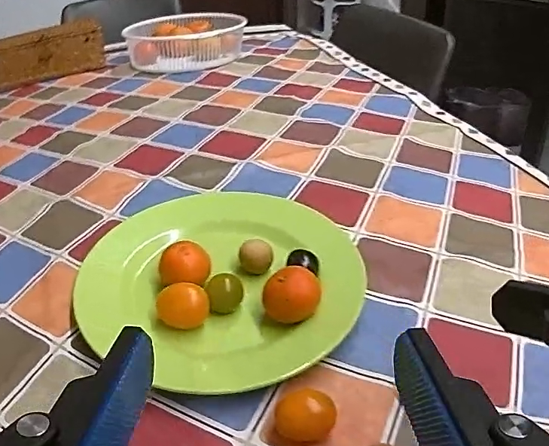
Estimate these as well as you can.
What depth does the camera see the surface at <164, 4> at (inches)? Looks like 48.7 in.
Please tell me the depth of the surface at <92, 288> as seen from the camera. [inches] It's roughly 13.0 in from the lens.
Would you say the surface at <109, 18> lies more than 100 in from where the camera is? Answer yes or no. No
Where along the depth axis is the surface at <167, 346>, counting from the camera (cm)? 30.2 cm from the camera.
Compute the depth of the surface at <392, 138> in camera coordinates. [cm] Estimated at 58.8 cm.
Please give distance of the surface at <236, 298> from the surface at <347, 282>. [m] Straight line: 0.082 m.
